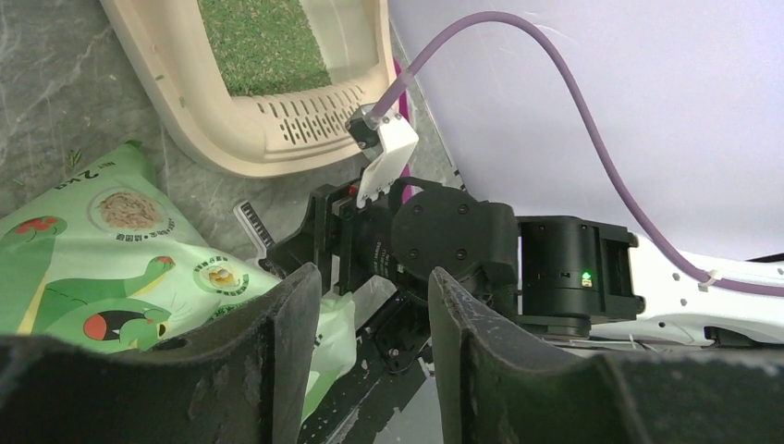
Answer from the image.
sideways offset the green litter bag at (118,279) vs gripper Left by 16.5 centimeters
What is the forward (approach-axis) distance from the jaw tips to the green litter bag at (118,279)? 4.7 centimeters
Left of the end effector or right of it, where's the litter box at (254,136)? Left
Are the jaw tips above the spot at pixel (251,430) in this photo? Yes
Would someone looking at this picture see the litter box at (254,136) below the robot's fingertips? No
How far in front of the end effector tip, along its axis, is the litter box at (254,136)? 17.9 centimeters
